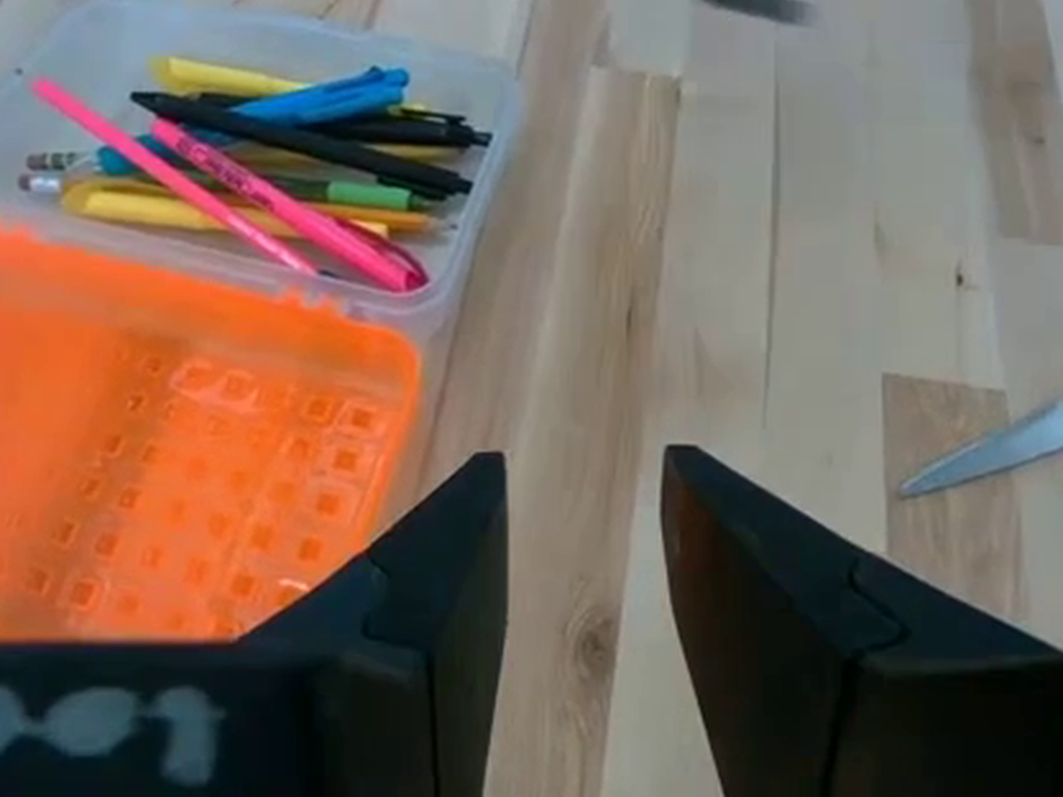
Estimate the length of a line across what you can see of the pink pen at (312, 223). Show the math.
Actual size ≈ 12.8 cm
Edge pixels: (153, 123), (412, 287)
Apparent size = sqrt((412 - 153)^2 + (287 - 123)^2) = 307 px
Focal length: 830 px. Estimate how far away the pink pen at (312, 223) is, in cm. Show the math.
Depth = focal length * actual size / apparent size = 830 * 12.8 / 307 = 34.6 cm
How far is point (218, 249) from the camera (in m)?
0.342
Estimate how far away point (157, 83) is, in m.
0.389
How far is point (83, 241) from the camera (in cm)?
34.4
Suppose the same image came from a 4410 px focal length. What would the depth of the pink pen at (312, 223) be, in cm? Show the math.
Depth = focal length * actual size / apparent size = 4410 * 12.8 / 307 = 183.9 cm
